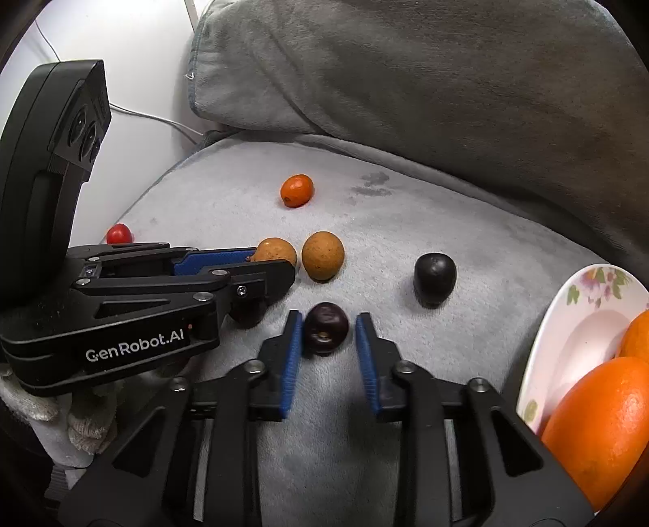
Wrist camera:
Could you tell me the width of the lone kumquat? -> 0.028 metres
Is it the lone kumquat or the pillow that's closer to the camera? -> The pillow
